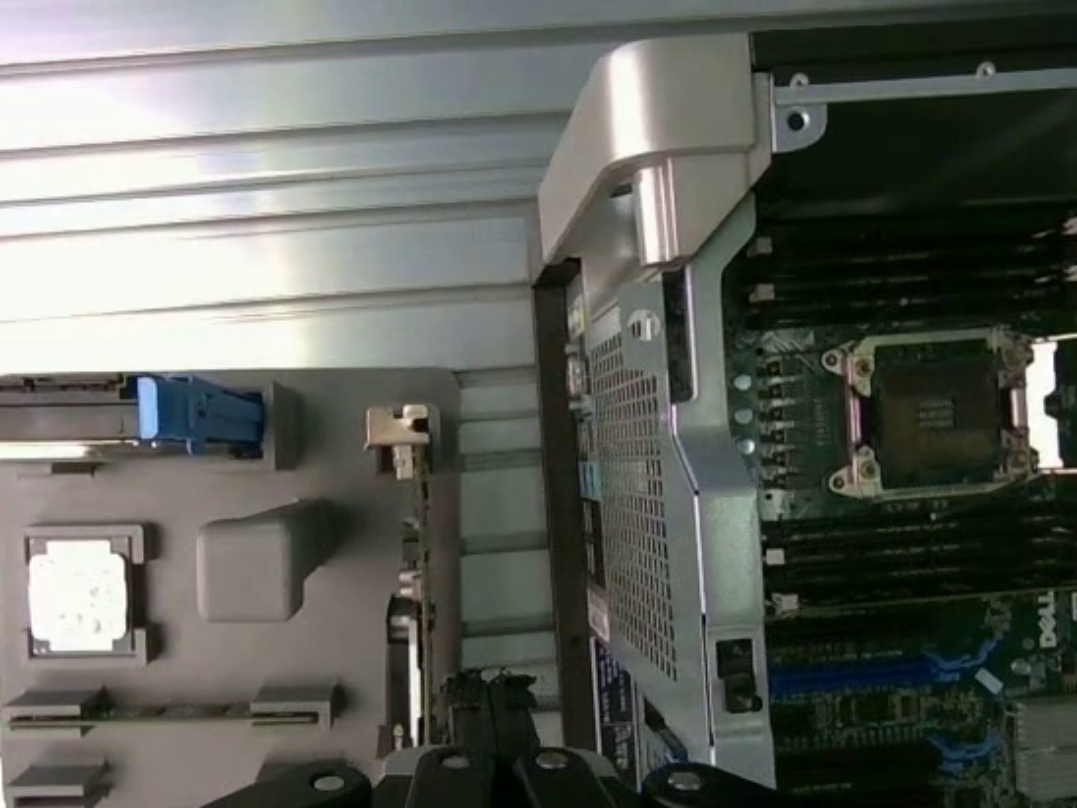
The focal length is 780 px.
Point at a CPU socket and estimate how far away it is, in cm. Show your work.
Position in the image: (934, 402)
Opposite edges: (846, 418), (1027, 409)
Size in the image = sqrt((1027 - 846)^2 + (418 - 409)^2) = 181 px
True size ≈ 8.2 cm
Distance from the camera = focal length * true size / size in the image = 780 * 8.2 / 181 = 35.3 cm
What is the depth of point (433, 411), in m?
0.32
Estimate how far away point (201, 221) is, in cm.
36.4
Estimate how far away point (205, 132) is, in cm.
36.2
